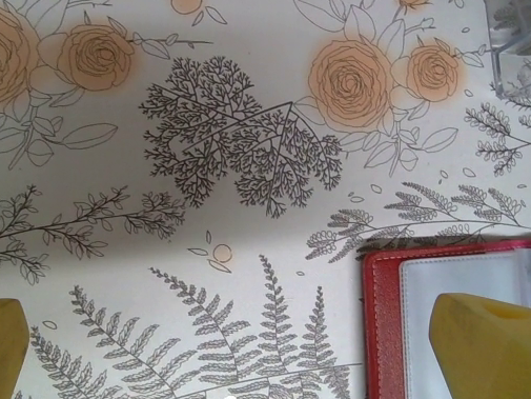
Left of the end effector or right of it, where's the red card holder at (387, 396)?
Right.
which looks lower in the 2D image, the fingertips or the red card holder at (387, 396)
The red card holder at (387, 396).
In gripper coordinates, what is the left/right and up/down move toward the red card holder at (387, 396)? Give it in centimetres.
Right 6.6 centimeters / down 8.5 centimeters.
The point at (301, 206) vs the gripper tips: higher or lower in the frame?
Higher.
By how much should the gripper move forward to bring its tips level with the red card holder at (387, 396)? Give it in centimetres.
3.8 centimeters.
